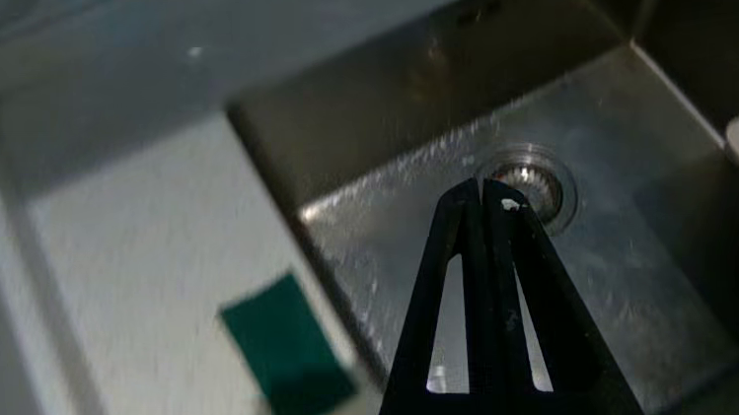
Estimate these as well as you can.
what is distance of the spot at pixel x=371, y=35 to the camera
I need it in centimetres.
Around 57.2 cm.

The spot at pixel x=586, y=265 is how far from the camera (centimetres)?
Maybe 68.5 cm.

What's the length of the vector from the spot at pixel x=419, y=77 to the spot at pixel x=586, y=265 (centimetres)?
The distance is about 27.1 cm.

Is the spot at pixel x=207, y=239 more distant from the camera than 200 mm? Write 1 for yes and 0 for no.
1

